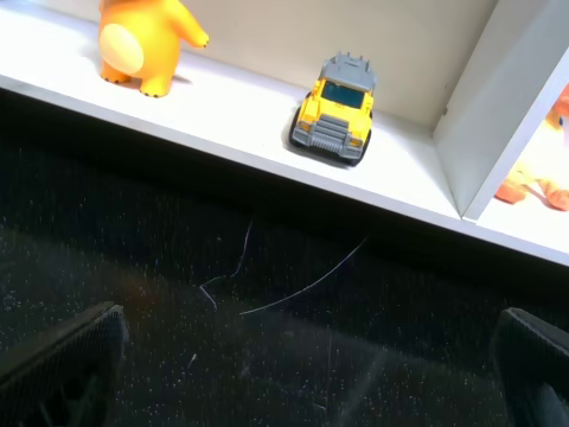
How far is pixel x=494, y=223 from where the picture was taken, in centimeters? 30.4 cm.
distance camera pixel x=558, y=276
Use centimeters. 43.4 cm.
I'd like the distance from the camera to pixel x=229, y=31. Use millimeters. 439 mm.
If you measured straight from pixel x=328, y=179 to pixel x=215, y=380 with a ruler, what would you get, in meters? 0.164 m.
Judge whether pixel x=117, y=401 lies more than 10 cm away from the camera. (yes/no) Yes.
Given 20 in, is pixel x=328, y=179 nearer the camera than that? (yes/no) Yes.
